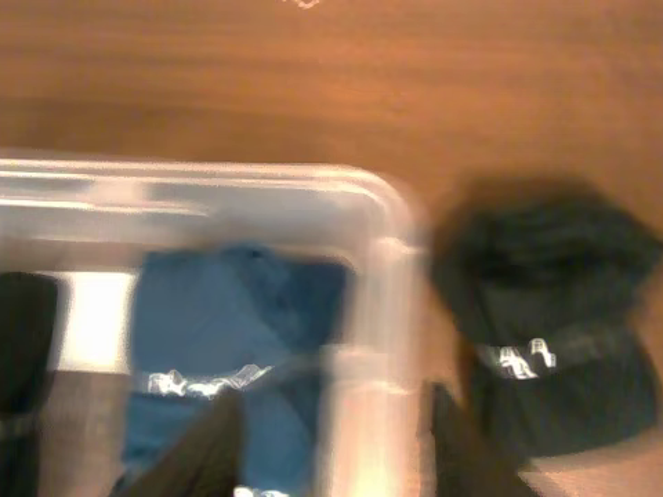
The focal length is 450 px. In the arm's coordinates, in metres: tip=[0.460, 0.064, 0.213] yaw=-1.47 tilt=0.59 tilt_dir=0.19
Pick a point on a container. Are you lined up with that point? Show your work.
Container: pixel (65, 218)
Spot straight below the gripper: (336, 348)
Offset right in the picture ≈ -0.202 m
Offset up in the picture ≈ 0.093 m
Picture right, in the arm's axes = (cos(yaw), sin(yaw)) = (cos(-1.47), sin(-1.47)) = (0.101, -0.995)
Picture up, in the arm's axes = (-sin(yaw), cos(yaw)) = (0.995, 0.101)
Move = offset right × picture right + offset up × picture up = -0.202 × (0.101, -0.995) + 0.093 × (0.995, 0.101) = (0.072, 0.210) m
New position = tip + move = (0.460, 0.064) + (0.072, 0.210) = (0.532, 0.274) m
Length of the move = √(0.072² + 0.210²) = 0.222 m
Lined up (within 0.02 m)? 0.222 ≥ 0.02, so no
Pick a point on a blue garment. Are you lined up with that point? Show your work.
Blue garment: pixel (238, 308)
Spot straight below the gripper: (336, 348)
Offset right in the picture ≈ -0.049 m
Offset up in the picture ≈ 0.025 m
Picture right, in the arm's axes = (cos(yaw), sin(yaw)) = (cos(-1.47), sin(-1.47)) = (0.101, -0.995)
Picture up, in the arm's axes = (-sin(yaw), cos(yaw)) = (0.995, 0.101)
Move = offset right × picture right + offset up × picture up = -0.049 × (0.101, -0.995) + 0.025 × (0.995, 0.101) = (0.020, 0.051) m
New position = tip + move = (0.460, 0.064) + (0.020, 0.051) = (0.480, 0.115) m
Length of the move = √(0.020² + 0.051²) = 0.055 m
Lined up (within 0.02 m)? 0.055 ≥ 0.02, so no
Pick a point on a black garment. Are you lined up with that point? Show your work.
Black garment: pixel (547, 261)
Spot straight below the gripper: (336, 348)
Offset right in the picture ≈ 0.131 m
Offset up in the picture ≈ 0.055 m
Picture right, in the arm's axes = (cos(yaw), sin(yaw)) = (cos(-1.47), sin(-1.47)) = (0.101, -0.995)
Picture up, in the arm's axes = (-sin(yaw), cos(yaw)) = (0.995, 0.101)
Move = offset right × picture right + offset up × picture up = 0.131 × (0.101, -0.995) + 0.055 × (0.995, 0.101) = (0.068, -0.125) m
New position = tip + move = (0.460, 0.064) + (0.068, -0.125) = (0.528, -0.061) m
Length of the move = √(0.068² + (-0.125)²) = 0.142 m
Lined up (within 0.02 m)? 0.142 ≥ 0.02, so no
